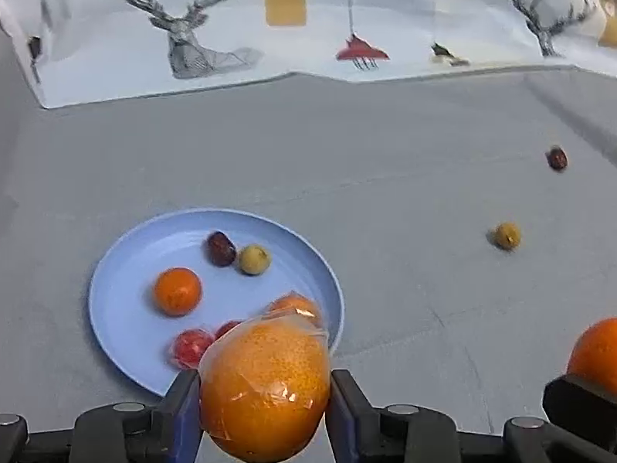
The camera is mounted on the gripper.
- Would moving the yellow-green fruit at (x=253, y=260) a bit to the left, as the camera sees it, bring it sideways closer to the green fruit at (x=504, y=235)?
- No.
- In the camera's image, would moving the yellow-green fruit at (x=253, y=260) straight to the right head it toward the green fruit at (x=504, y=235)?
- Yes.
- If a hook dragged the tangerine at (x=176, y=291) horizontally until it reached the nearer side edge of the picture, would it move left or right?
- Left.
